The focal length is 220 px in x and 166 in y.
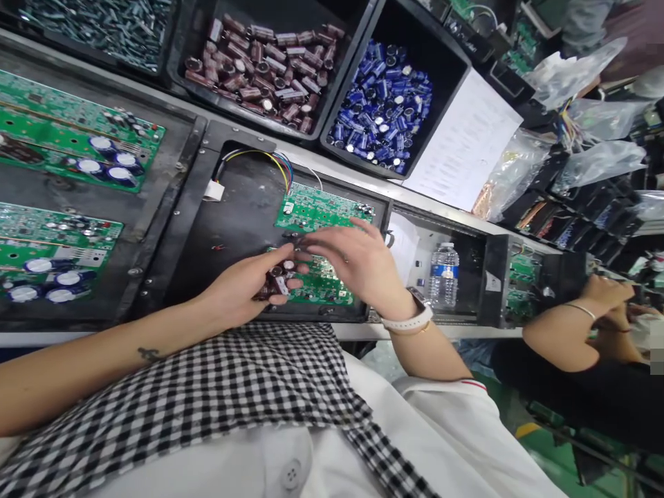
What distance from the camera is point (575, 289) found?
625 millimetres

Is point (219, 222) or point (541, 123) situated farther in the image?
point (541, 123)

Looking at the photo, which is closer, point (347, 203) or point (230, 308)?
point (230, 308)

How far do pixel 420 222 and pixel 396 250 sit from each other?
17.0 centimetres

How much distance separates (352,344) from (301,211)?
501 mm

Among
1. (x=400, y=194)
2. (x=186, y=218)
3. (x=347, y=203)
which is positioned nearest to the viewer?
(x=186, y=218)

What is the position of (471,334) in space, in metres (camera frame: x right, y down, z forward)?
(0.323, 0.263, 0.517)

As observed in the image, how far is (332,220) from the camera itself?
350 mm

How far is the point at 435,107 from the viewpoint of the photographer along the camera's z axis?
0.36 metres

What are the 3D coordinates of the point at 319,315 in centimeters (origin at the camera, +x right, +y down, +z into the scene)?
(-2.0, 13.2, 32.8)

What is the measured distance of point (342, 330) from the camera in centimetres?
38.3

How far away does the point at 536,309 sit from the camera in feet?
2.17

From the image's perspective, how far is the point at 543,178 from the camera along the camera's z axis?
55.8 cm

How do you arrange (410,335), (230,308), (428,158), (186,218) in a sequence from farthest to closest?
(428,158) → (410,335) → (186,218) → (230,308)

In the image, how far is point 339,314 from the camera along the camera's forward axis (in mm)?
345

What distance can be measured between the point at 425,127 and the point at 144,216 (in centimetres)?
44.2

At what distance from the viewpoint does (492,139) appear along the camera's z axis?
50.1cm

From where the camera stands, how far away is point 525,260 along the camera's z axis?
654mm

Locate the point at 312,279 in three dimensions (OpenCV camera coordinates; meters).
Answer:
(-0.031, 0.061, 0.330)

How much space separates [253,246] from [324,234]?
114 millimetres

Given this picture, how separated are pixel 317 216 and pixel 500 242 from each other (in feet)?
1.59

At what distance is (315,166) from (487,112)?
1.426ft

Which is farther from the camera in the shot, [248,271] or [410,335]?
[410,335]
